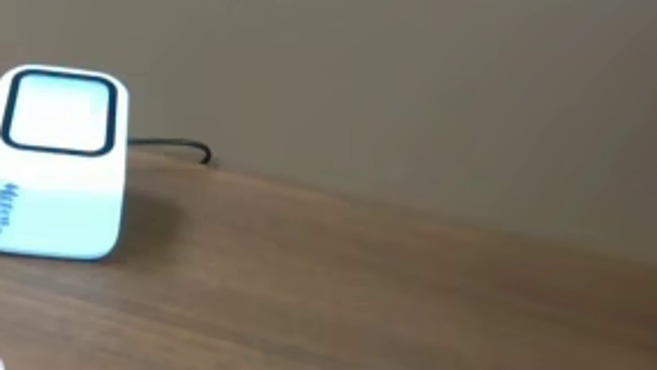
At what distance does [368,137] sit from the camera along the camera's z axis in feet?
2.035

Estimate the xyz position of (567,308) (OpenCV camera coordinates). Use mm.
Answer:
(160, 85, 549)

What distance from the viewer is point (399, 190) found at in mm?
636

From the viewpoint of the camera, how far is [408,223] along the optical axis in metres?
0.614

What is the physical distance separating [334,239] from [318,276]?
59 mm

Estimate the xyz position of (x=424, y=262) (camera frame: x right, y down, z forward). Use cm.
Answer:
(6.6, 5.6, 56.0)

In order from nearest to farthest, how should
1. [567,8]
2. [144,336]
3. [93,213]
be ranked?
[144,336] < [93,213] < [567,8]

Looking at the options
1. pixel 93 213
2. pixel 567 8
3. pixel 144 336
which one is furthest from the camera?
pixel 567 8

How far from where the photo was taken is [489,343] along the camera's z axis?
0.485 m

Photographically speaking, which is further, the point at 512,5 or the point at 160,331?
the point at 512,5

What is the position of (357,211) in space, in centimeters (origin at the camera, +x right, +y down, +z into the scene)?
(2.0, 2.1, 61.2)

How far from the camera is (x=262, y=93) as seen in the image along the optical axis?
0.610 m

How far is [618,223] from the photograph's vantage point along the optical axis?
63.5cm

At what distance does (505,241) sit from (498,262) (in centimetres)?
4.1

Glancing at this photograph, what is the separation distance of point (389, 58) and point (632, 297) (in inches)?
9.72

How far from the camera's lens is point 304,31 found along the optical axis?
0.588 m

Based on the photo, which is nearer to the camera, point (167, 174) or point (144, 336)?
point (144, 336)

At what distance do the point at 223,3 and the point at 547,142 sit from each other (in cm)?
27.1

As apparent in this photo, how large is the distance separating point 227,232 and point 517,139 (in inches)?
9.39

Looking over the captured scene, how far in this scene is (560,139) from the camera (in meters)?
0.611

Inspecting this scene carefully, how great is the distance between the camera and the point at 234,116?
2.032 feet

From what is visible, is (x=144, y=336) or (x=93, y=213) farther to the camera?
(x=93, y=213)

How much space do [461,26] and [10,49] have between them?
36.7 cm
